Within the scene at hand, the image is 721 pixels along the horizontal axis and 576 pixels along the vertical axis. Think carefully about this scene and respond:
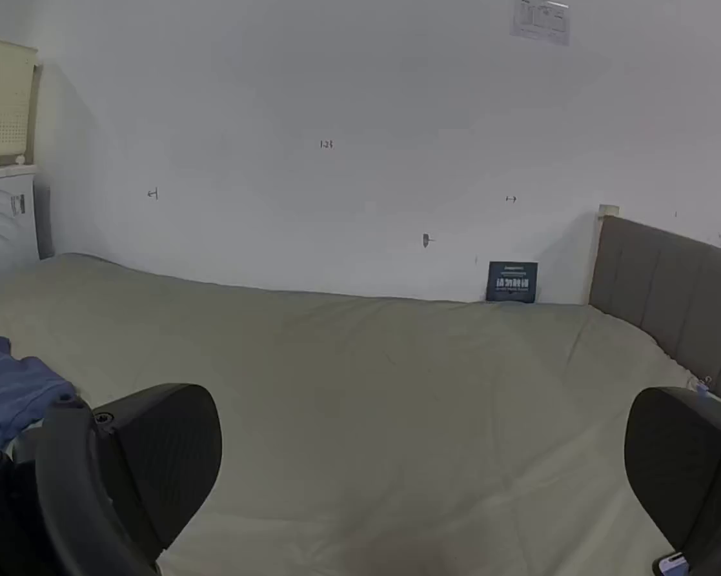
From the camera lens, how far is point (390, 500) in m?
0.445

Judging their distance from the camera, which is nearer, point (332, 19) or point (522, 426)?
point (522, 426)

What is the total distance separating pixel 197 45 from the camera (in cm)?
100.2

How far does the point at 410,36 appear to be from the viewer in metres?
0.944

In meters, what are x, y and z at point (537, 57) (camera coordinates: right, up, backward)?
(0.561, 0.738, -0.923)

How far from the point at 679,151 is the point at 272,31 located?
1.569 m

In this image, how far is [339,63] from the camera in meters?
0.993

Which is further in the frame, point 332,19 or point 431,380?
point 332,19

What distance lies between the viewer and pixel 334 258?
120.0cm

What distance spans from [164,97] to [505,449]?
1398mm

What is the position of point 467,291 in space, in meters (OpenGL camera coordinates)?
(0.357, -0.019, -1.207)

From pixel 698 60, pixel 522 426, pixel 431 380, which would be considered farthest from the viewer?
pixel 698 60

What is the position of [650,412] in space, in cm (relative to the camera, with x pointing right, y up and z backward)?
(6.8, -3.5, -6.8)

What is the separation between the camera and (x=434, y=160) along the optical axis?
1.073m

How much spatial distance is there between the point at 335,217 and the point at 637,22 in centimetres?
133.6

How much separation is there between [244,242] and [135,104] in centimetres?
67.0

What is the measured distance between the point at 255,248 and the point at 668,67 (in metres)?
1.681

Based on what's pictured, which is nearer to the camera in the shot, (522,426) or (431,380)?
(522,426)

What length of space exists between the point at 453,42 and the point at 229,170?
84.1cm

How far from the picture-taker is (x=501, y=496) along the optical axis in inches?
17.02

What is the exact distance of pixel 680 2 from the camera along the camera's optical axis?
73.0 cm

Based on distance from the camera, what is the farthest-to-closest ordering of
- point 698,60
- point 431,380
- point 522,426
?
1. point 698,60
2. point 431,380
3. point 522,426

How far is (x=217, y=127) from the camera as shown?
3.581ft
